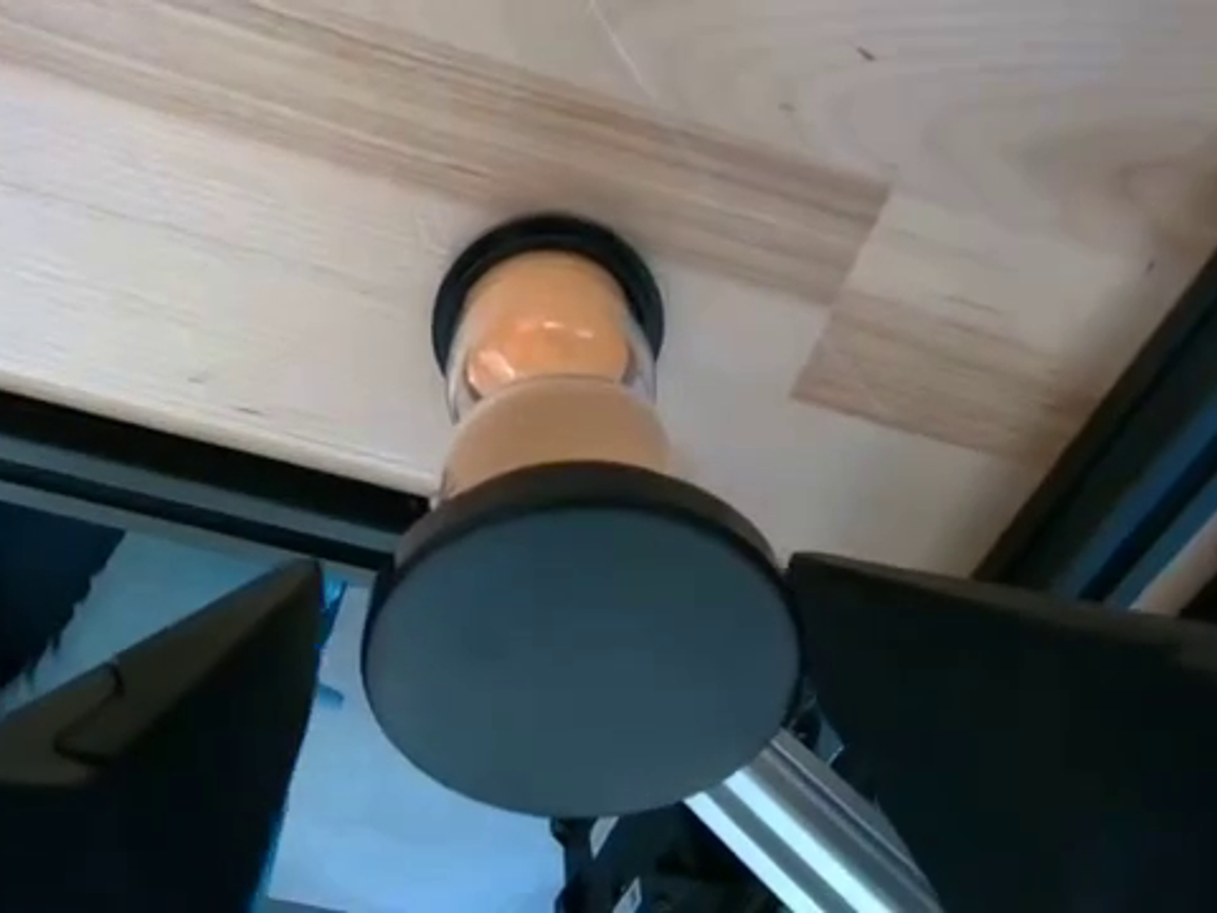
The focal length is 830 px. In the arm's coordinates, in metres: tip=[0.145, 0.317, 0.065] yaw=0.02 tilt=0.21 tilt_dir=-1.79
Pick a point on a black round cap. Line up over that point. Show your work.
Black round cap: at (579, 637)
Going straight down, the gripper lands at: (570, 595)
Error right in the picture ~ -0.001 m
Error up in the picture ~ 0.015 m (as if seen from straight overhead; perspective puts the point's pixel below the landing spot)
Picture right, in the arm's axes = (cos(yaw), sin(yaw)) = (cos(0.02), sin(0.02)) = (1.000, 0.020)
Picture up, in the arm's axes = (-sin(yaw), cos(yaw)) = (-0.020, 1.000)
Move = error right * picture right + error up * picture up = -0.001 * (1.000, 0.020) + 0.015 * (-0.020, 1.000) = (-0.001, 0.015) m
Target = tip + move = (0.145, 0.317) + (-0.001, 0.015) = (0.144, 0.332) m
Length of the move = sqrt((-0.001)**2 + 0.015**2) = 0.015 m
Lined up before moving (within 0.02 m)? 0.015 < 0.02, so yes
